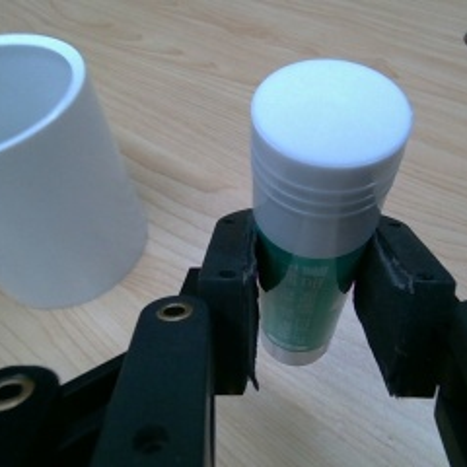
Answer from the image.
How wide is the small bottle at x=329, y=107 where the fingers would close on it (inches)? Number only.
0.9
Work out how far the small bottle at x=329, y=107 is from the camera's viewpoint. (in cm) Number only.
7.1
